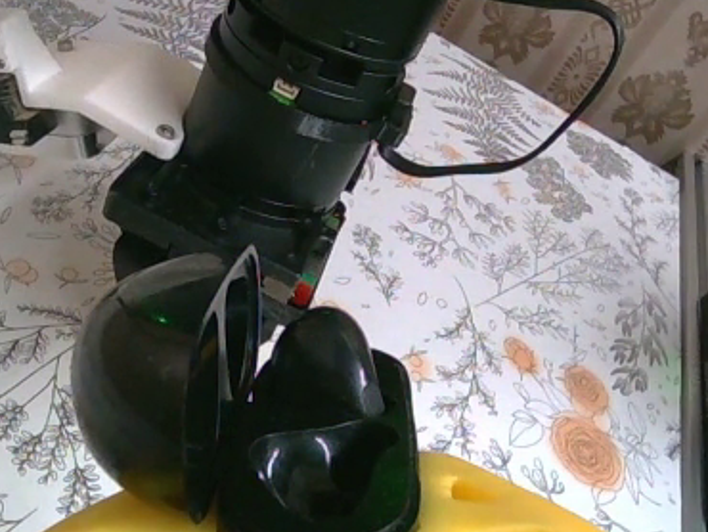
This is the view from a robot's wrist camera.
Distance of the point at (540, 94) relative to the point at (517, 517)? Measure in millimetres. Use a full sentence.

The Euclidean distance from the point at (517, 517) to the point at (540, 94) measures 671 mm.

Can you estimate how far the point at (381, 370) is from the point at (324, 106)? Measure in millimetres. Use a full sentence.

distance from the point at (324, 106) to the point at (381, 370) is roughly 120 mm

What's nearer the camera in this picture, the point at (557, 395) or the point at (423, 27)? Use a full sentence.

Looking at the point at (557, 395) and the point at (423, 27), what sits nearer the lens is the point at (423, 27).

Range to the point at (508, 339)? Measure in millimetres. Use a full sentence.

From the look of it, the point at (508, 339) is 400 mm from the camera.

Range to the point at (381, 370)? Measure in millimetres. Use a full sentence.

The camera depth at the point at (381, 370) is 99 mm.

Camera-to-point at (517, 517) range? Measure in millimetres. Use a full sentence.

Relative to the camera, the point at (517, 517) sits at a depth of 75 mm.

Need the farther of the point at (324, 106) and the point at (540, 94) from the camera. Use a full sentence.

Checking the point at (324, 106) against the point at (540, 94), the farther from the camera turns out to be the point at (540, 94).

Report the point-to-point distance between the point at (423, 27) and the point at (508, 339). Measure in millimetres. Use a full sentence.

As the crow flies, the point at (423, 27) to the point at (508, 339) is 234 mm.

